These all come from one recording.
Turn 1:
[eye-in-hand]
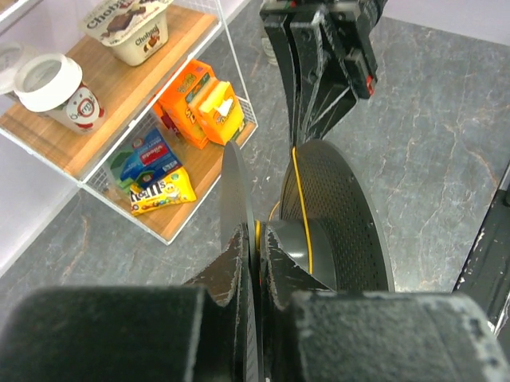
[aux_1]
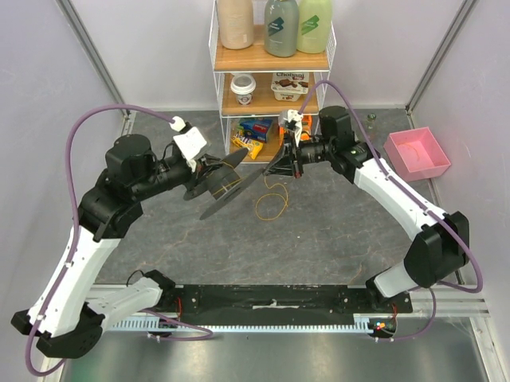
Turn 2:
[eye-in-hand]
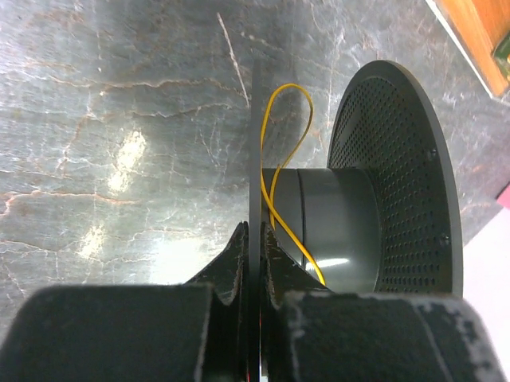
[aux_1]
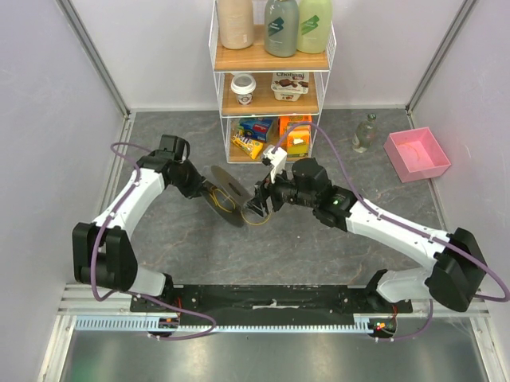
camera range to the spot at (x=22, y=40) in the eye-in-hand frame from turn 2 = 16.0 centimetres.
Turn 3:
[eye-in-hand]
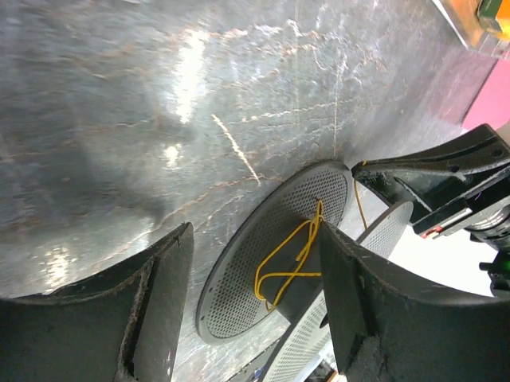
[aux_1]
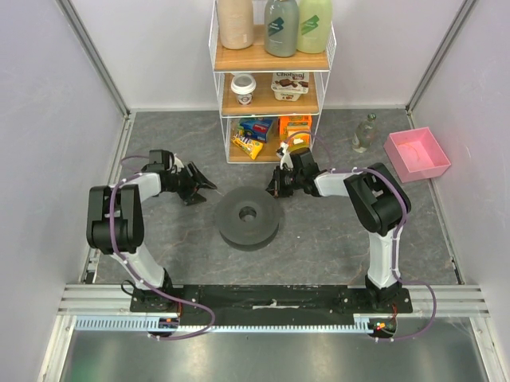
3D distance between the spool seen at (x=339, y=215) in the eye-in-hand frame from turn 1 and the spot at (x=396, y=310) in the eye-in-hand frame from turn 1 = 16.5 centimetres.
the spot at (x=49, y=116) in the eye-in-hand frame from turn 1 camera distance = 34.7 centimetres.
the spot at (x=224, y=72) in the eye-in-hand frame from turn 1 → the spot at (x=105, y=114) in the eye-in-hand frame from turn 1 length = 41.4 centimetres.
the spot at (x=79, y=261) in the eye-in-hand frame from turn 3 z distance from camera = 12.6 centimetres.
